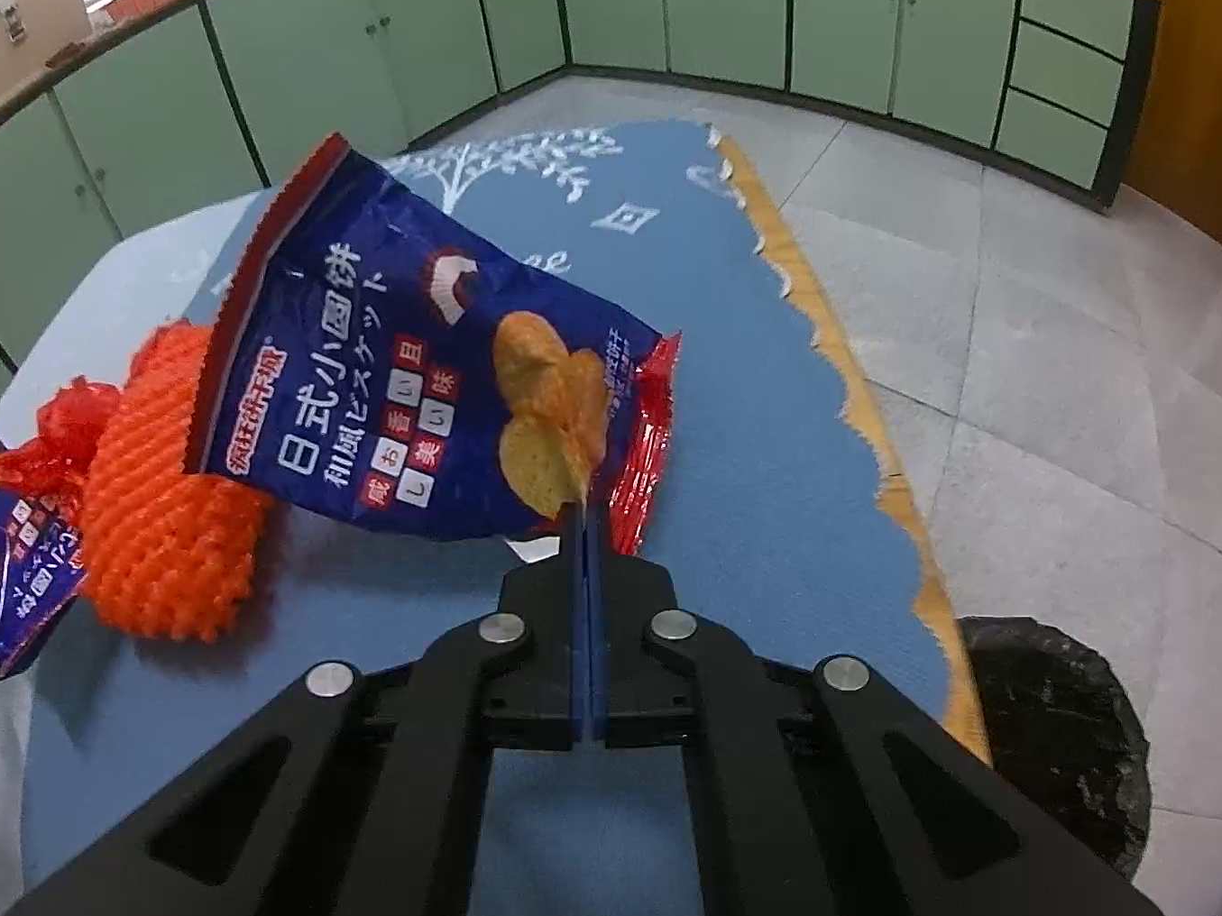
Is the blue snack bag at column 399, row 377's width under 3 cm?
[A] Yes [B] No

B

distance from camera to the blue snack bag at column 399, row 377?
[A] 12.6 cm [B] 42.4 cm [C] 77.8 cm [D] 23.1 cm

A

